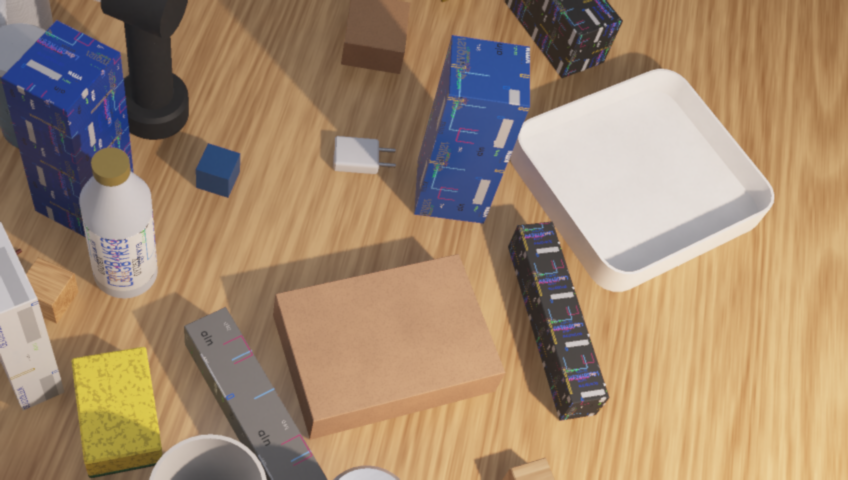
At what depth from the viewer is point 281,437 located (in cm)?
95.1

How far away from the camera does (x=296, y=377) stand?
39.22 inches

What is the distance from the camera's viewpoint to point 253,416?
95.7 cm

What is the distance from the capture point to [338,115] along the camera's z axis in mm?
1186

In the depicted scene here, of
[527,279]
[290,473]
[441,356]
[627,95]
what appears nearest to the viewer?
[290,473]

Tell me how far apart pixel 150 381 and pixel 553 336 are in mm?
368

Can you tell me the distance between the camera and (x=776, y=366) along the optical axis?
111.4cm

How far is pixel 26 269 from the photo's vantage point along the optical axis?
1037 mm

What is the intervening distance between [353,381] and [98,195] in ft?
0.888

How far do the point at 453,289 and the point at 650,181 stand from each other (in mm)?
291

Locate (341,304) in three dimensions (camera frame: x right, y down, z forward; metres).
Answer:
(-0.076, 0.059, 1.020)

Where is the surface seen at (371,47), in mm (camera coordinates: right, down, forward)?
(-56, -207, 1193)

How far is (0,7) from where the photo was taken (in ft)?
3.518

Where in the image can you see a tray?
[640,178]

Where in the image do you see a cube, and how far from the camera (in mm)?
(52, 288), 991 mm

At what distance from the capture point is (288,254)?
109.0cm

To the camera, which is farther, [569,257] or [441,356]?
[569,257]

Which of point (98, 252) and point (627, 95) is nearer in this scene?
point (98, 252)

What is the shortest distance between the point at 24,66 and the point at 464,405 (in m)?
0.488
